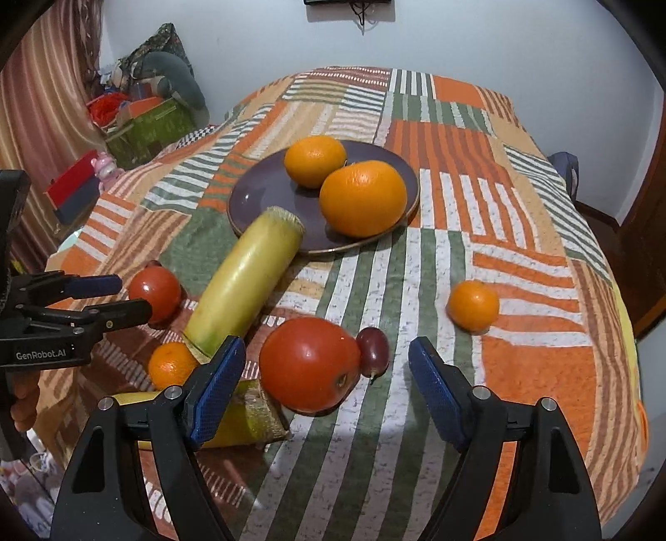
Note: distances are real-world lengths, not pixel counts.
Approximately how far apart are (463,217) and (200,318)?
22.2cm

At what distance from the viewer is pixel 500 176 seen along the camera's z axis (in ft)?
0.824

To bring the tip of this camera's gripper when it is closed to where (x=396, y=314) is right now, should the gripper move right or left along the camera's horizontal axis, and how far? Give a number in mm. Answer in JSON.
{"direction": "right", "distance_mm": 42}

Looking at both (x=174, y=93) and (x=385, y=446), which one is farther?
(x=174, y=93)

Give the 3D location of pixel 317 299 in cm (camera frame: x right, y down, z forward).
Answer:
(-0.5, 1.5, 17.0)

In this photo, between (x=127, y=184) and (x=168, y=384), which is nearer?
(x=168, y=384)

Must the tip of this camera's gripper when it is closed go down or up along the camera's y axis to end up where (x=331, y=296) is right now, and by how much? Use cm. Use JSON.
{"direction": "up", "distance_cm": 2.3}

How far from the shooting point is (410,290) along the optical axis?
0.164m

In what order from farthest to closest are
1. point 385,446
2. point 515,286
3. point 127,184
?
point 127,184 > point 515,286 > point 385,446

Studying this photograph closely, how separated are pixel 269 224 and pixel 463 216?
0.168 metres

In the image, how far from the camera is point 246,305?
0.145 metres

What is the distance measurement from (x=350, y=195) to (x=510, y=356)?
15.1 centimetres

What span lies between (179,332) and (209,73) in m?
1.606

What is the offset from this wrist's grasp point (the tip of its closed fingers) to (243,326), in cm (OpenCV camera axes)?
(-5.0, -0.7, 1.6)

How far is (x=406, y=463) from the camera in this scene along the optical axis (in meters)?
0.094

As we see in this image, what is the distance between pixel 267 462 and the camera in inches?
3.93

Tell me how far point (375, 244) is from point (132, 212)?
1.085 ft

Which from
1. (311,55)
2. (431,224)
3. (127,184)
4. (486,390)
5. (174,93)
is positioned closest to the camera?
(486,390)

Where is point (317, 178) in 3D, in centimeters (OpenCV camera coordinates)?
(-0.8, -9.4, 23.6)

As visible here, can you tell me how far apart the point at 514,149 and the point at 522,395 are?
42.2 cm

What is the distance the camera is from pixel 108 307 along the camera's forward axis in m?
0.118

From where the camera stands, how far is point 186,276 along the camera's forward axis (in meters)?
0.202

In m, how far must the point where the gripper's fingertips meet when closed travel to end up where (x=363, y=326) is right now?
0.032

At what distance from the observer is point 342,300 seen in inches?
6.60

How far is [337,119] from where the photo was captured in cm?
36.9

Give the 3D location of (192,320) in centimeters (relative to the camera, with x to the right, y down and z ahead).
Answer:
(-7.9, 2.6, 13.7)

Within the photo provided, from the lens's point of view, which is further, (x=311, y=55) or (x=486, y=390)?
(x=311, y=55)
